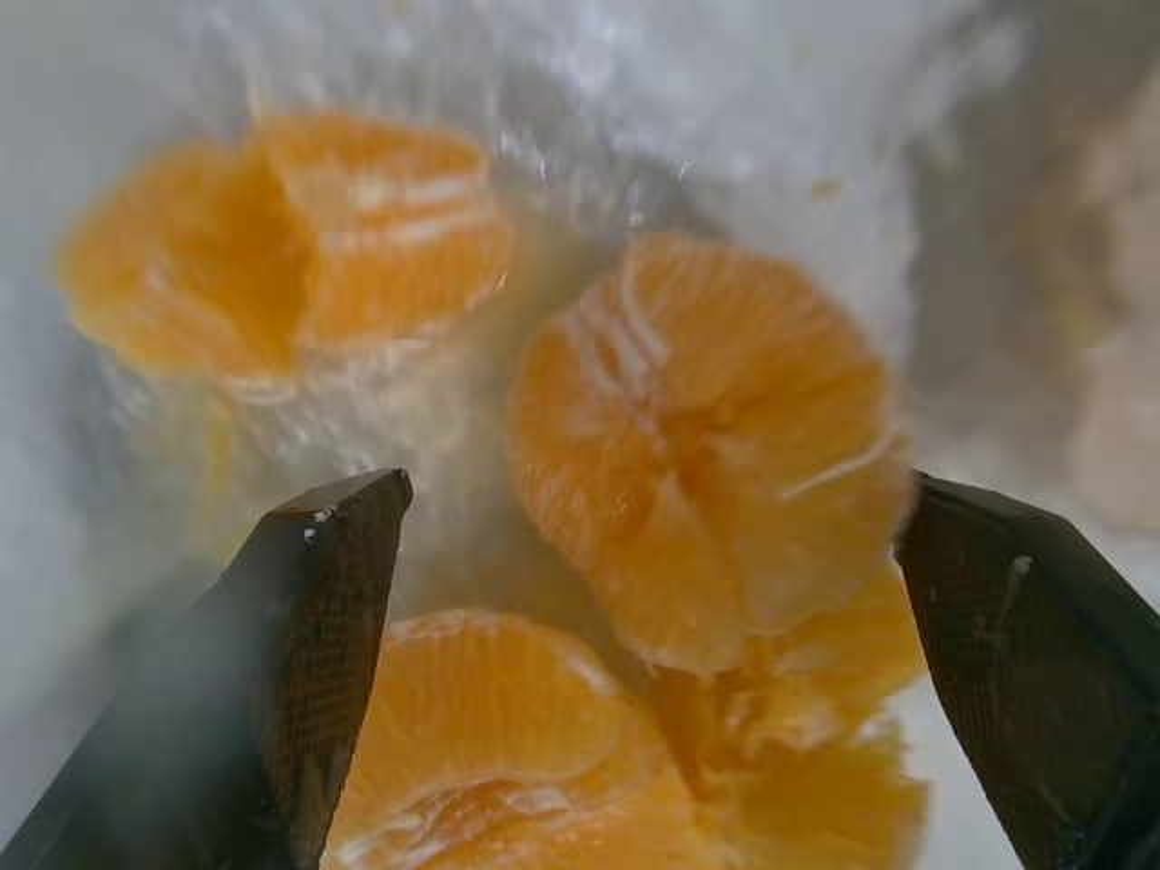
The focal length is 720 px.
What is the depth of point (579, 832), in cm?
10.6
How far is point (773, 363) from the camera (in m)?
0.095
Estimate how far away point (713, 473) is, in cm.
9.3
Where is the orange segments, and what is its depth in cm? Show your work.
Pixel: (705, 446)
Edges: (590, 289), (834, 604)
Apparent span = √((834 - 590)² + (604 - 289)²) = 398 px
Physical span ≈ 5.2 cm
Depth = focal length · physical span / apparent span = 720 · 5.2 / 398 = 9.4 cm
